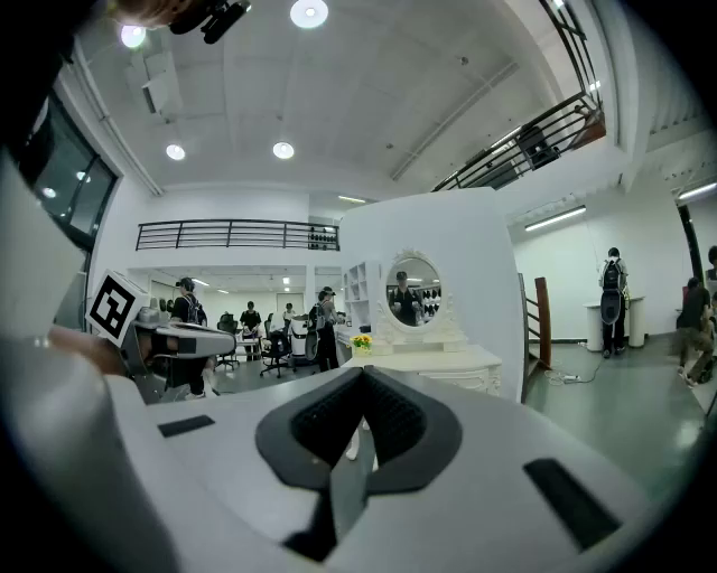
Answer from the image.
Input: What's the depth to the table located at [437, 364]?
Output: The camera is 0.91 metres from the table located at [437, 364].
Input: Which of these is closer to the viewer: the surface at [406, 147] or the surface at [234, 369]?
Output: The nearer one is the surface at [234, 369].
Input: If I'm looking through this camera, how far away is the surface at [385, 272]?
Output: 1.42 metres or so.
